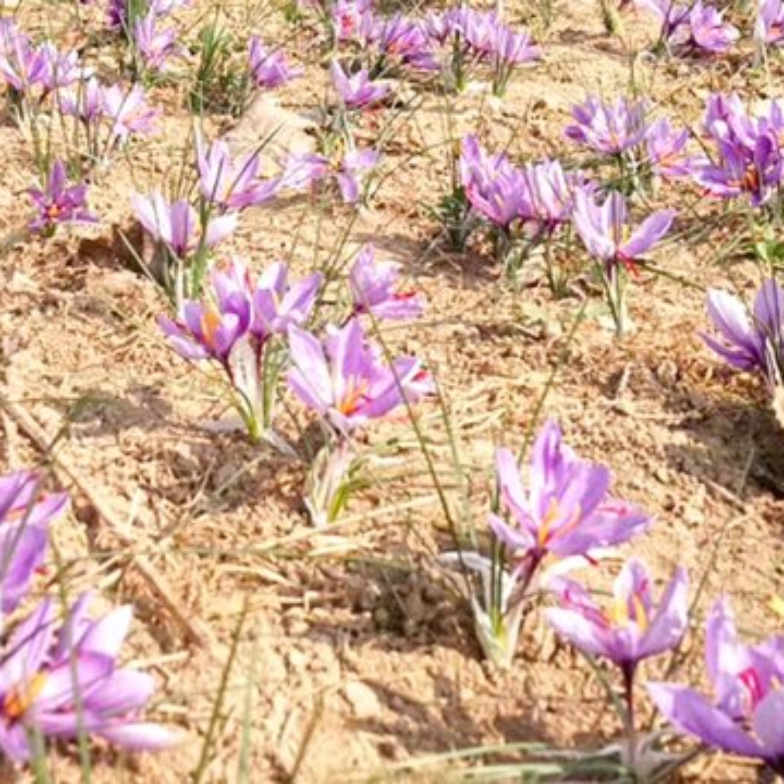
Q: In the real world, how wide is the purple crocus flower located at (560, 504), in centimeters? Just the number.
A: 5.8
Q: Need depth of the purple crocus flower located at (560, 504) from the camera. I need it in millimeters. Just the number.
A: 722
